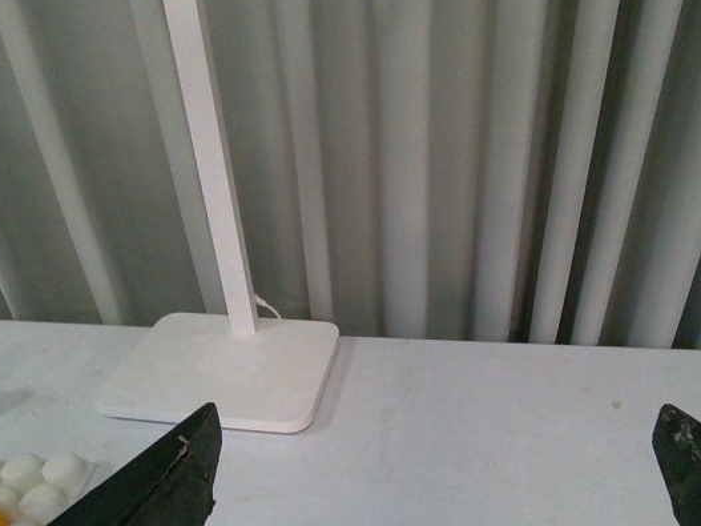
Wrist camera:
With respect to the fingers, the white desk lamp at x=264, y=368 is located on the left.
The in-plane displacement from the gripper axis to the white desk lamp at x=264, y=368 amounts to 0.127 meters left and 0.251 meters down.
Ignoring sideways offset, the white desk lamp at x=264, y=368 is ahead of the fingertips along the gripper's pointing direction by 0.341 meters.
